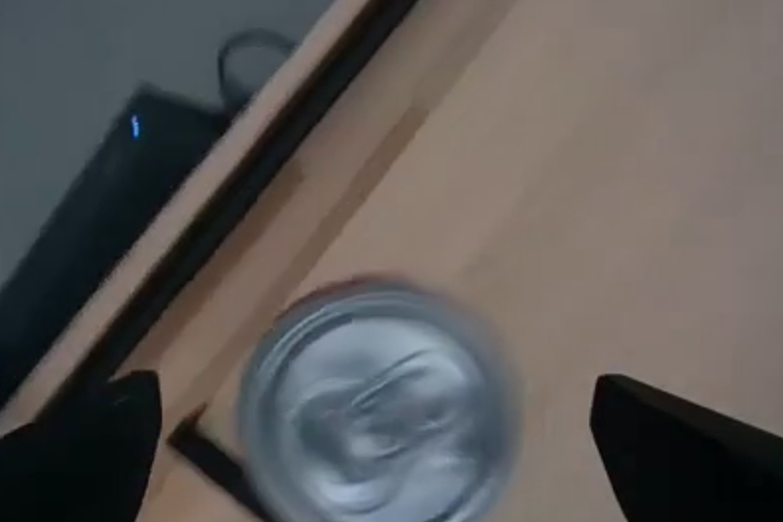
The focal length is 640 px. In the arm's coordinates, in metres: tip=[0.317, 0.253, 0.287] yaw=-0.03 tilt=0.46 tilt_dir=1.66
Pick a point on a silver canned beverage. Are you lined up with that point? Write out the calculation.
Silver canned beverage: pixel (380, 394)
Where the gripper would land: (381, 400)
Offset right in the image: about 0.000 m
Offset up in the image: about 0.001 m
Image right, in the arm's axes = (cos(yaw), sin(yaw)) = (cos(-0.03), sin(-0.03)) = (1.000, -0.030)
Image up, in the arm's axes = (-sin(yaw), cos(yaw)) = (0.030, 1.000)
Move = offset right * image right + offset up * image up = 0.000 * (1.000, -0.030) + 0.001 * (0.030, 1.000) = (0.000, 0.001) m
Goal = tip + move = (0.317, 0.253) + (0.000, 0.001) = (0.317, 0.254) m
Distance to move = sqrt(0.000^2 + 0.001^2) = 0.001 m
Lined up (within 0.02 m)? 0.001 < 0.02, so yes
